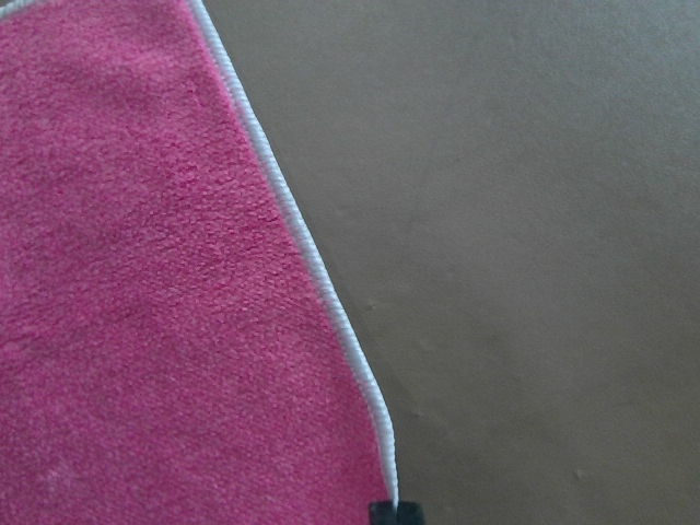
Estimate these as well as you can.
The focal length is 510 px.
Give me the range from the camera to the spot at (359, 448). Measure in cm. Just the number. 17.4
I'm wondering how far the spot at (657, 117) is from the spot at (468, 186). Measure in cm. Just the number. 7.3
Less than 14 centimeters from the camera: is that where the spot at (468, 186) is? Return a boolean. False
